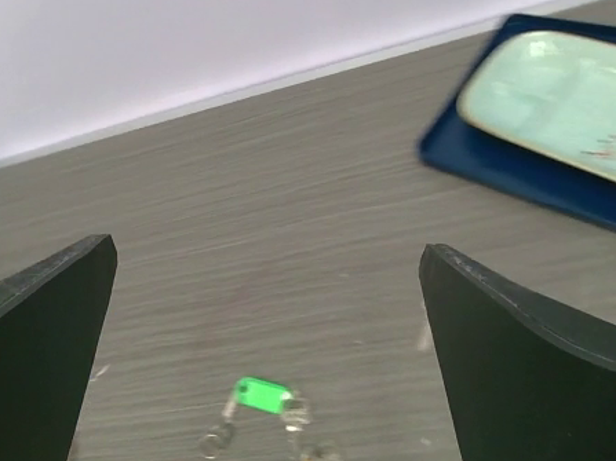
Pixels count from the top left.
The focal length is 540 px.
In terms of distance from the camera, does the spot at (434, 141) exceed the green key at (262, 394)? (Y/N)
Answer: Y.
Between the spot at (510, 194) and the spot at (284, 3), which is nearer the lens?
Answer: The spot at (510, 194).
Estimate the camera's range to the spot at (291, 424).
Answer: ~43.8 cm.
